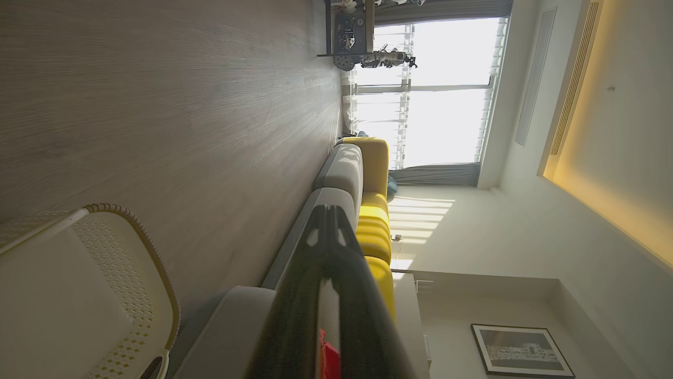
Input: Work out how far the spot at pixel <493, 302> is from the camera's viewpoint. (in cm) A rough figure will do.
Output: about 242 cm
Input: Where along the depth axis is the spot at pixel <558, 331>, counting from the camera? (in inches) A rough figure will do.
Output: about 84 in
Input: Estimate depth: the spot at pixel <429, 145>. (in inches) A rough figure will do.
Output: about 162 in
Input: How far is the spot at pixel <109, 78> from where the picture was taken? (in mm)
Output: about 471 mm
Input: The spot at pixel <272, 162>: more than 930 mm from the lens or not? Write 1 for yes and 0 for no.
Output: 1
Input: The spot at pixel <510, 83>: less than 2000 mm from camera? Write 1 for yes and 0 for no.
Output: 0
